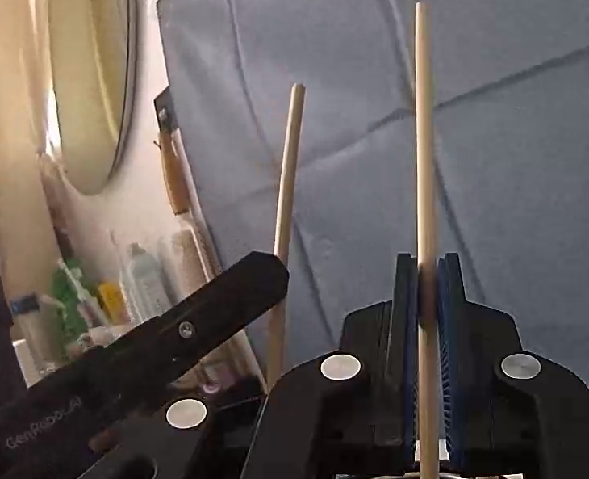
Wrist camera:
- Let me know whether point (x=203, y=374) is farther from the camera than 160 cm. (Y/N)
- N
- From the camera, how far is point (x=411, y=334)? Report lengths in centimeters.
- It's about 9.2 cm away.
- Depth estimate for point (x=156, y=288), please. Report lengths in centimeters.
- That's 79.2 cm.
